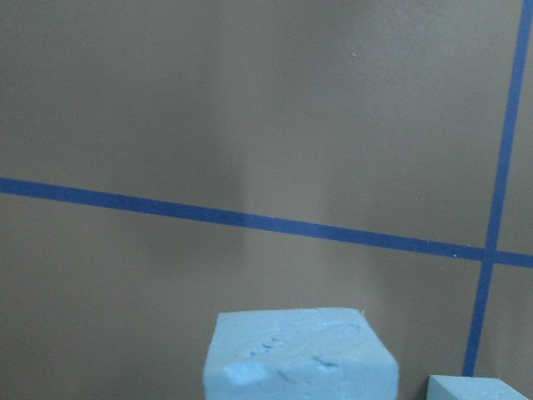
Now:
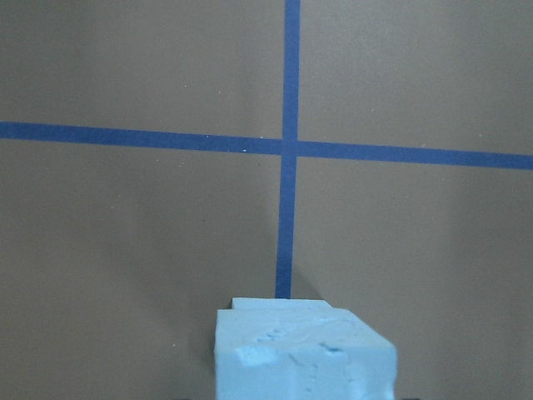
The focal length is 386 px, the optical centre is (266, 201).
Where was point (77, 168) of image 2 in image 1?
[326, 260]
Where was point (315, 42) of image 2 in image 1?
[520, 169]
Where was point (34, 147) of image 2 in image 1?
[295, 240]
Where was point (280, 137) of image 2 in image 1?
[483, 246]
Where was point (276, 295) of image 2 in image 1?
[462, 373]
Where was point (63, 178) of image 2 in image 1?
[314, 267]
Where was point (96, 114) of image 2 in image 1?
[345, 217]
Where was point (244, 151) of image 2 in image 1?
[454, 256]
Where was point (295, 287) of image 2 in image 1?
[478, 367]
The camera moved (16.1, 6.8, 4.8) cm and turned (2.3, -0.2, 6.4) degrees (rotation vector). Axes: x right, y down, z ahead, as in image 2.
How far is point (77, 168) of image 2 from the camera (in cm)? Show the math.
Same point in image 1: (326, 260)
Lens distortion: small
Without the rotation = (326, 260) rotated by (-2.3, 0.2, -6.4) degrees = (335, 269)
Shift in x = 335 - 77 = 258 px
Pixels from centre = 335 - 266 = 69 px
Depth = (focal length * move right - pixels from centre * move ahead) / shift = (386 * 16.1 - 69 * 4.8) / 258 = (6214.6 - 331.2) / 258 = 5883.4 / 258 = 22.8 cm
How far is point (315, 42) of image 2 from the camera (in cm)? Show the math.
Same point in image 1: (520, 169)
Lens distortion: small
Without the rotation = (520, 169) rotated by (-2.3, 0.2, -6.4) degrees = (517, 156)
Shift in x = 517 - 315 = 202 px
Pixels from centre = 517 - 266 = 251 px
Depth = (focal length * move right - pixels from centre * move ahead) / shift = (386 * 16.1 - 251 * 4.8) / 202 = (6214.6 - 1204.8) / 202 = 5009.8 / 202 = 24.8 cm
